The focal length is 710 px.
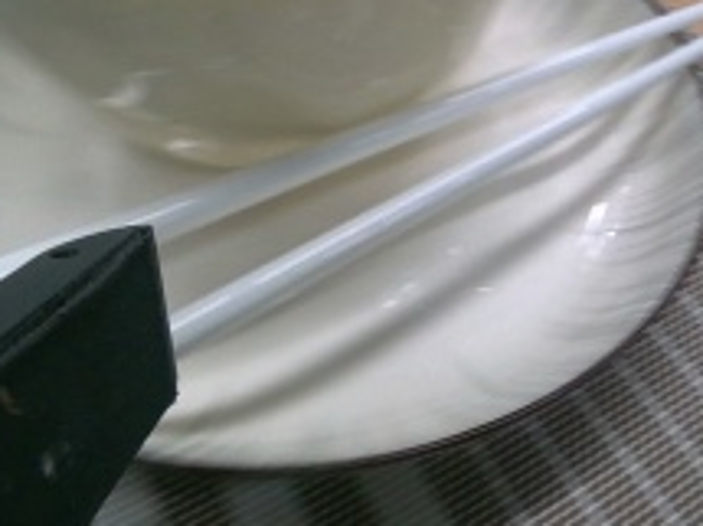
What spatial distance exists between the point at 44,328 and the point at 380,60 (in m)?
0.080

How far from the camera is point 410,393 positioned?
0.447 ft

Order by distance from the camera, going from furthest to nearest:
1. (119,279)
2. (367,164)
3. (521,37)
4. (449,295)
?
(521,37) → (367,164) → (449,295) → (119,279)

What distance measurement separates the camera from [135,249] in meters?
0.083

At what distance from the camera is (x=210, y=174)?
0.177 metres

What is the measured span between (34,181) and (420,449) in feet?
0.383

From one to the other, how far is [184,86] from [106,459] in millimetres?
71

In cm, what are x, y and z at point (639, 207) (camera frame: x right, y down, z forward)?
(6.6, -1.3, 15.5)

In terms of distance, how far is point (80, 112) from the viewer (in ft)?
0.625

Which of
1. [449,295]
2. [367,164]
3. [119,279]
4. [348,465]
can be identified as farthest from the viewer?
[367,164]

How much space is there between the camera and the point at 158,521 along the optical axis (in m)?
0.137

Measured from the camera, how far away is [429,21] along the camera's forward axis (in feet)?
0.422

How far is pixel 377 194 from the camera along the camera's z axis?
0.569ft

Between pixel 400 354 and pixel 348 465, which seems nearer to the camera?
pixel 348 465

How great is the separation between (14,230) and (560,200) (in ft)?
0.401

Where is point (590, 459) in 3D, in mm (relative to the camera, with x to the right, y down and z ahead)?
(48, 40, 137)

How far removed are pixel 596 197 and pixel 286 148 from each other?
7.4cm

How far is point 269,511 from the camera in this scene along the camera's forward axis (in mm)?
137

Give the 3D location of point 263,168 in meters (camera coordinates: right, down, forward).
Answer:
(-0.017, -0.019, 0.147)

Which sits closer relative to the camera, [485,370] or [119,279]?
[119,279]

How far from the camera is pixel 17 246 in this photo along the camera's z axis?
0.164 m

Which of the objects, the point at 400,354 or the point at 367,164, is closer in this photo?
the point at 400,354

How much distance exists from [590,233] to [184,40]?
95 millimetres
